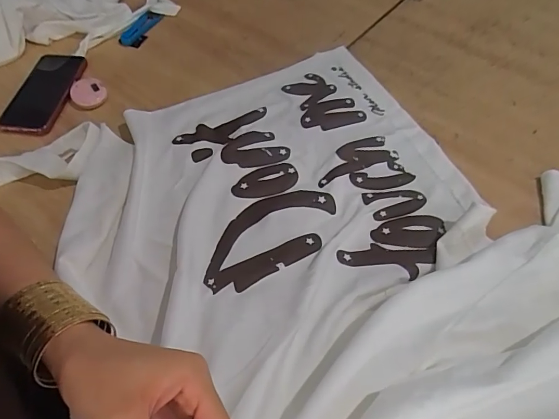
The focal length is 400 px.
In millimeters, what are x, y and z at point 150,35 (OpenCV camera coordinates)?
(-223, -300, 666)

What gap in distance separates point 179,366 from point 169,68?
1.761ft

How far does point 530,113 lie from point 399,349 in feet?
1.388

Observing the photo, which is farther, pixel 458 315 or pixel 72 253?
pixel 72 253

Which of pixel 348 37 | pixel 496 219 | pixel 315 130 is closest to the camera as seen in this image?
pixel 496 219

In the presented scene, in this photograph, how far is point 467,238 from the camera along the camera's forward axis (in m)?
0.441

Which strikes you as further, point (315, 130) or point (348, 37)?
point (348, 37)

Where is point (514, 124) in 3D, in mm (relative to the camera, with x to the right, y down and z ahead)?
(317, -115, 562)

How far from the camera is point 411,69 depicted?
2.019 feet

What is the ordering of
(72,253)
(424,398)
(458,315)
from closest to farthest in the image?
1. (424,398)
2. (458,315)
3. (72,253)

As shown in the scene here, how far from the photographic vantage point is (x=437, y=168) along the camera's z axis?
50.9 centimetres

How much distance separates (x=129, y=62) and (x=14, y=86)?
7.06 inches

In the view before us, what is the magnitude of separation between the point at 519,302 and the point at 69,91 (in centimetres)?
62.7

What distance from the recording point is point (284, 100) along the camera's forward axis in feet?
1.887

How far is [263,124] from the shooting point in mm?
549

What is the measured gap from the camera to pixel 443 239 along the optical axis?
437 mm

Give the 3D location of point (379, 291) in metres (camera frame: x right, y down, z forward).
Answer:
(0.098, 0.082, 0.401)

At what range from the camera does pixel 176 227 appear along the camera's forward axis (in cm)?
45.9

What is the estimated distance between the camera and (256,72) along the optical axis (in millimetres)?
620

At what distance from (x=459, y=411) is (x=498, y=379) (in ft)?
0.138

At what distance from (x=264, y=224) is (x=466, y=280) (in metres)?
0.213

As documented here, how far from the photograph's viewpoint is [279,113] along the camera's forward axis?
22.05 inches
